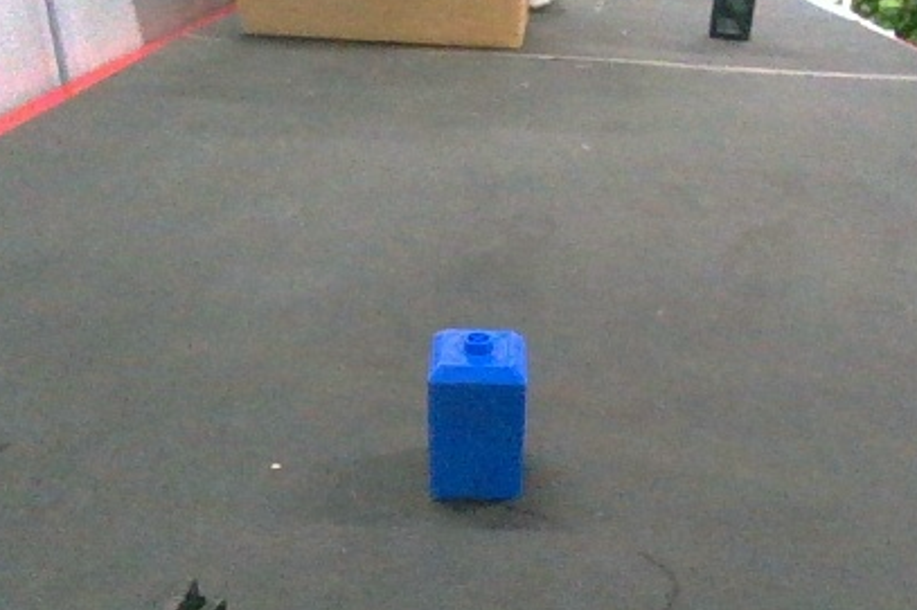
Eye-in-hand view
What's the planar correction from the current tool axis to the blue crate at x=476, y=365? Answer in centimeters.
3.1 centimetres left, 13.7 centimetres down
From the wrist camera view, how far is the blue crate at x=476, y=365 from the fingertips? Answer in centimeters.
32.5 centimetres
